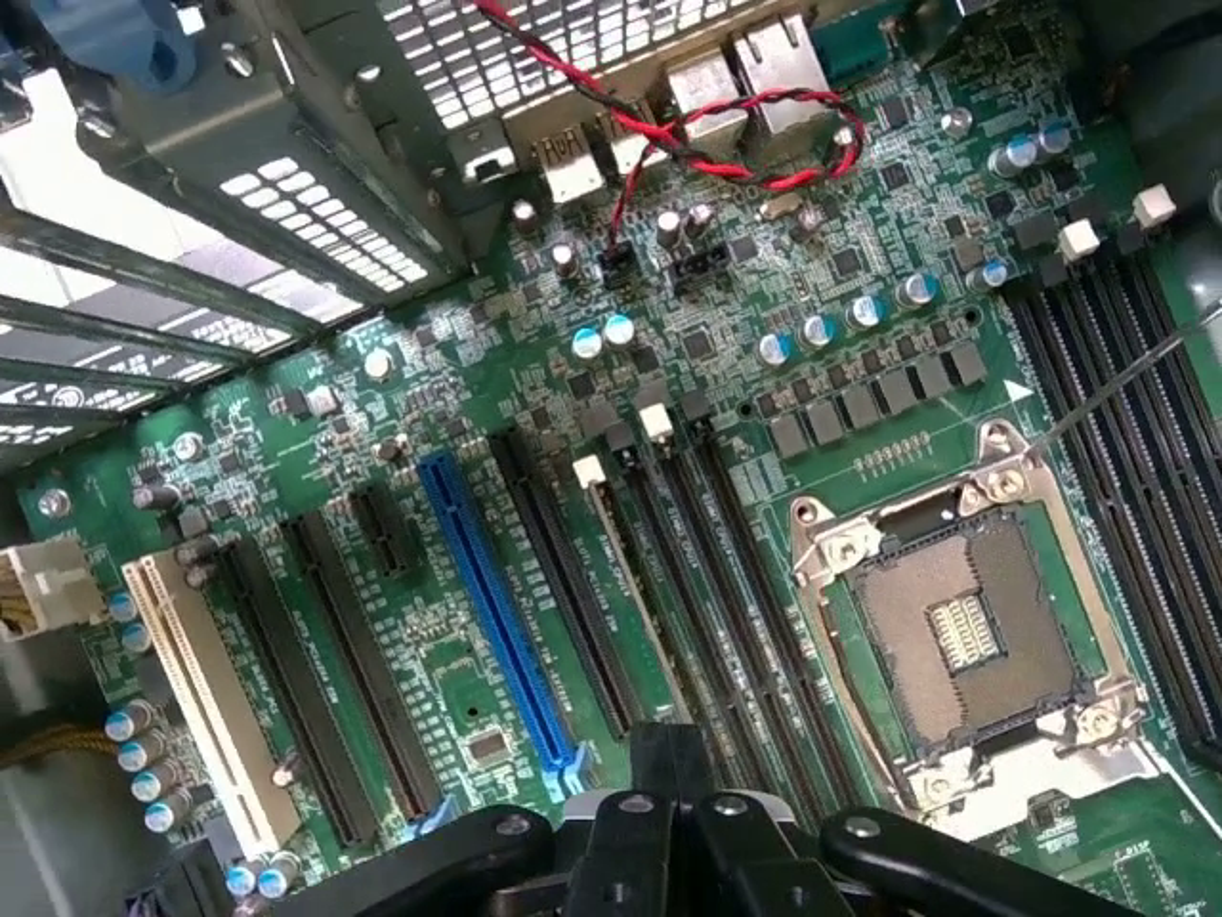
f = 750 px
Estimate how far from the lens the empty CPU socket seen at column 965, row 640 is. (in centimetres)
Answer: roughly 20.8cm
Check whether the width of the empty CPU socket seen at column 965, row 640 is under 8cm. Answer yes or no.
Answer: yes
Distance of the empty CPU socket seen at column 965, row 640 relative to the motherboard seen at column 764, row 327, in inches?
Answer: roughly 4.1in
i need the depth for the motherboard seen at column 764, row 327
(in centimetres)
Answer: roughly 20.6cm
